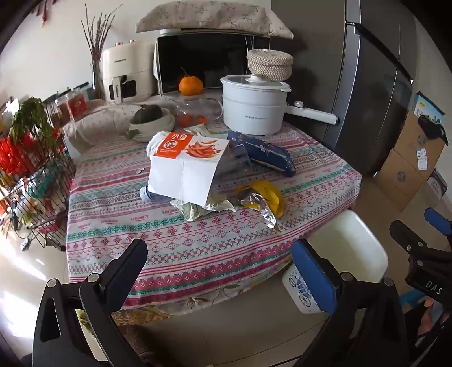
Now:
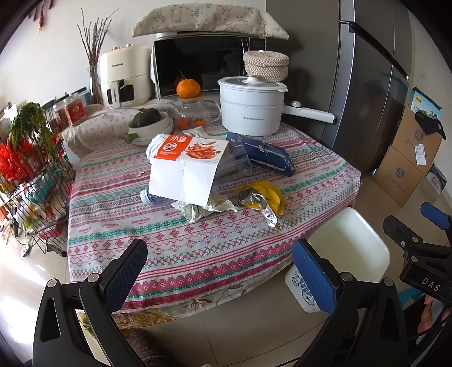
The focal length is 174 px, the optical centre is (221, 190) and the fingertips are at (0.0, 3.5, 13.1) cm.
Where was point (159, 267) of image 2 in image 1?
[156, 265]
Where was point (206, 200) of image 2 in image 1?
[205, 199]
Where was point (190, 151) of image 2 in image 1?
[190, 149]
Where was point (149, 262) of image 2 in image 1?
[147, 261]
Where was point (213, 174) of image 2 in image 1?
[212, 173]
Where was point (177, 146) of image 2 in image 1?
[177, 144]
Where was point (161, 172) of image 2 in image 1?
[160, 170]
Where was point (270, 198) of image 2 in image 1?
[269, 199]
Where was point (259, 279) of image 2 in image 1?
[256, 279]
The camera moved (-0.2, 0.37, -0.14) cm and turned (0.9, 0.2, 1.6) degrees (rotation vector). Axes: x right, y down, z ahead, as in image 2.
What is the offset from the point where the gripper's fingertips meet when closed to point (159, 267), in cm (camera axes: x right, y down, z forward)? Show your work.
Match in image 1: (156, 265)
Lens distortion: too large to triangulate
Depth by eye ≈ 24.3 cm
Right of the camera ≈ -9.8 cm
Down from the camera ≈ 12.1 cm
From the fingertips = (right, down, depth) − fingertips = (-9.8, 12.1, 24.3) − (0.0, 3.5, 13.1) = (-9.8, 8.6, 11.2) cm
If I closed now, would that point be between the fingertips? no
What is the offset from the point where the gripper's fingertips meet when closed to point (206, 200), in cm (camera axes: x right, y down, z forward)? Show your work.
Match in image 1: (205, 199)
Lens distortion: small
Without the rotation = (205, 199) rotated by (-0.9, -0.2, -1.6) degrees = (205, 202)
Shift in y = 202 − 200 = 2 px, too small to triangulate
Depth by eye ≈ 26.5 cm
Right of the camera = (x − centre x) × depth ÷ focal length = (206 − 221) × 26.5 ÷ 174 = -2.3 cm
Down from the camera = (y − centre y) × depth ÷ focal length = (200 − 190) × 26.5 ÷ 174 = 1.5 cm
From the fingertips = (right, down, depth) − fingertips = (-2.3, 1.5, 26.5) − (0.0, 3.5, 13.1) = (-2.3, -2.0, 13.4) cm
If I closed now, would that point be between the fingertips? no
